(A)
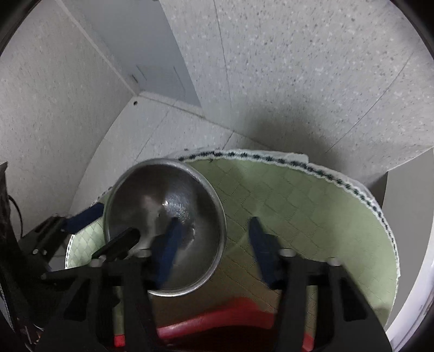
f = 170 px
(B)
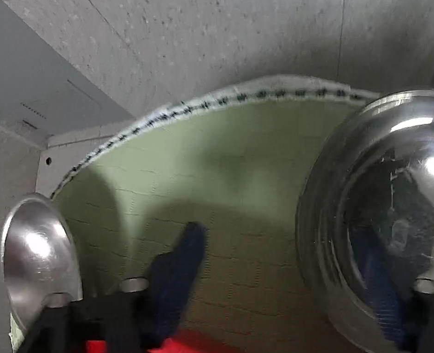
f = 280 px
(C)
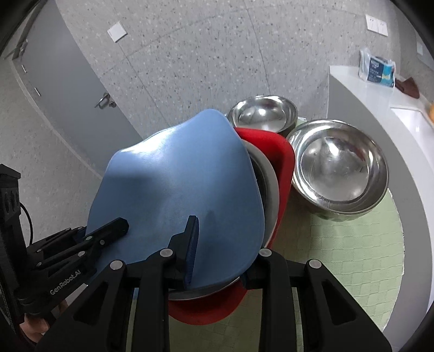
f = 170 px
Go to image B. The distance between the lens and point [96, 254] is 10.8 inches.
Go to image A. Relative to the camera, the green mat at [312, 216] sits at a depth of 5.6 inches.
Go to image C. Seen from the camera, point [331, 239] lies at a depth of 5.8 inches.
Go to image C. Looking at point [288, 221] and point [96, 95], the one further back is point [96, 95].
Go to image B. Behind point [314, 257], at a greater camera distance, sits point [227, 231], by 2.8 inches.
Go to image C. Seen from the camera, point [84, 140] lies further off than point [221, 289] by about 40.1 inches.
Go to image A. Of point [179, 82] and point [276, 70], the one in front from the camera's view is point [276, 70].
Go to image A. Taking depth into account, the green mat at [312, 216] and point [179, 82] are 46.2 inches apart.
